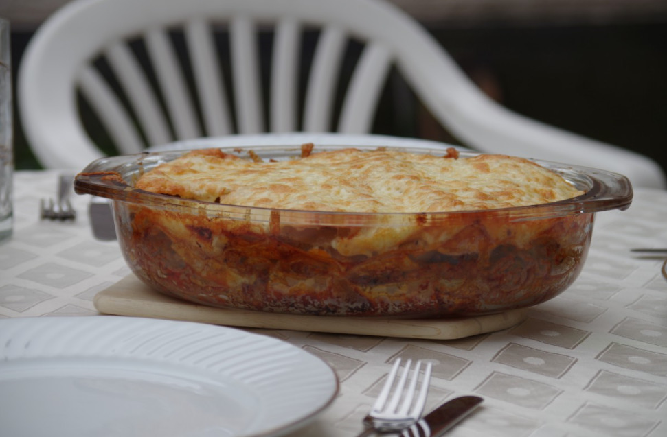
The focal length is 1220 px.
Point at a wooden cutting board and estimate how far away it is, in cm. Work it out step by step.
Pixel: (193, 312)
Opposite edges: (93, 302), (523, 319)
Span in pixels = √((523 - 93)² + (319 - 302)²) = 430 px
Actual span ≈ 27.8 cm
Depth = focal length × actual span / span in pixels = 1220 × 27.8 / 430 = 78.9 cm
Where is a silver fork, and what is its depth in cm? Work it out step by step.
Pixel: (399, 400)
Opposite edges: (361, 436), (427, 361)
Span in pixels = √((427 - 361)² + (436 - 361)²) = 100 px
Actual span ≈ 5.3 cm
Depth = focal length × actual span / span in pixels = 1220 × 5.3 / 100 = 64.7 cm
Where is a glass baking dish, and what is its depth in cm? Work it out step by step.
Pixel: (350, 247)
Opposite edges: (119, 239), (585, 256)
Span in pixels = √((585 - 119)² + (256 - 239)²) = 466 px
Actual span ≈ 29.2 cm
Depth = focal length × actual span / span in pixels = 1220 × 29.2 / 466 = 76.4 cm
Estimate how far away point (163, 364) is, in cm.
67.6
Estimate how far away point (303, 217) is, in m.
0.735
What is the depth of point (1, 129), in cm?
94.7
